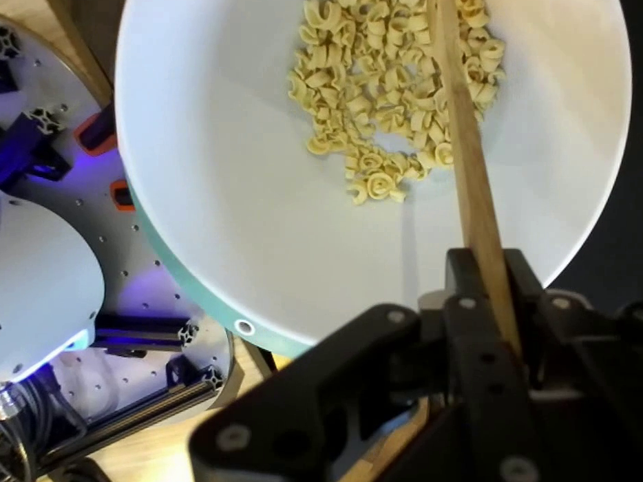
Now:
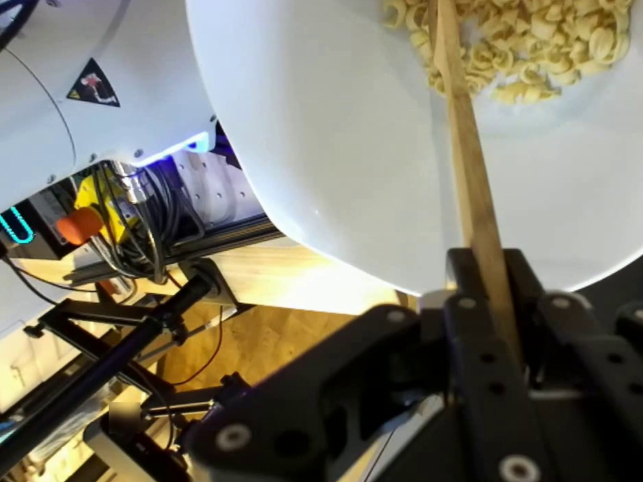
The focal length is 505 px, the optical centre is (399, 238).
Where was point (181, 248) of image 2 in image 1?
[54, 455]
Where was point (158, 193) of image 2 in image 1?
[27, 402]
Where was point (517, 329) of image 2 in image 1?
on the gripper
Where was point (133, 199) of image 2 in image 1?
[3, 415]
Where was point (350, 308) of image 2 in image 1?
hidden
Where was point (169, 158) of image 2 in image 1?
[46, 363]
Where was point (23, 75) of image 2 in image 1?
out of view
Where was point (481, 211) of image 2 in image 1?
moved
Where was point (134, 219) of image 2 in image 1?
out of view
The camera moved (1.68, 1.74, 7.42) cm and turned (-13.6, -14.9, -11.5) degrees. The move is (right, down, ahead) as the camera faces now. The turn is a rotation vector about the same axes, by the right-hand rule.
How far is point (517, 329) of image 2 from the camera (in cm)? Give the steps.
In image 1: it moves with the camera, so can't triangulate
Depth by eye: about 14.2 cm
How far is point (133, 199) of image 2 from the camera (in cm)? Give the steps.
In image 1: (3, 415)
Lens distortion: small
With the camera's turn undone = (3, 415) rotated by (13.6, 14.9, 11.5) degrees = (180, 218)
Parallax in x = 180 - 133 = 47 px
Pixels from centre = 180 - 399 = -219 px
Depth = (focal length * move right - pixels from centre * move ahead) / parallax = (505 * 1.68 - (-219) * 7.42) / 47 = (848.4 - (-1624.98)) / 47 = 2473.38 / 47 = 52.6 cm
